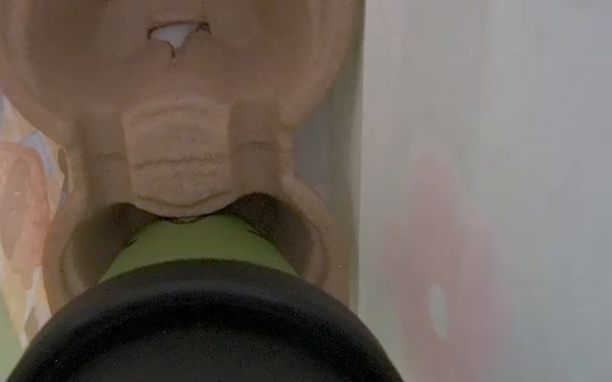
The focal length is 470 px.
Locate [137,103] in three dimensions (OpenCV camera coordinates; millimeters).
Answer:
(-46, -22, 123)

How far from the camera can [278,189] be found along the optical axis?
13.5 centimetres

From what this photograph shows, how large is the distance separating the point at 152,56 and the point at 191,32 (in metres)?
0.02

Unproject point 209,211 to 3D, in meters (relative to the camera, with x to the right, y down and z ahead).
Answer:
(-0.028, 0.006, 0.133)

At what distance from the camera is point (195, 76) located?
13.5 centimetres

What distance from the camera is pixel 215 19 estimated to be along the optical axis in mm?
152

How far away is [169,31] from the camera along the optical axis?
6.04 inches

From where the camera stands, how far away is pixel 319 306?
7.8 cm

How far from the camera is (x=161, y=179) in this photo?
126 millimetres

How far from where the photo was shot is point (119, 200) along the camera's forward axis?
0.13 m

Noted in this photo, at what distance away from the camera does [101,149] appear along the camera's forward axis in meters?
0.12

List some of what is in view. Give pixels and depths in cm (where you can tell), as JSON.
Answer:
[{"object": "green cup", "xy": [201, 249]}, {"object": "black lid", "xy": [201, 375]}, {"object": "brown cardboard carrier", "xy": [171, 28], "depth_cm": 15.3}]
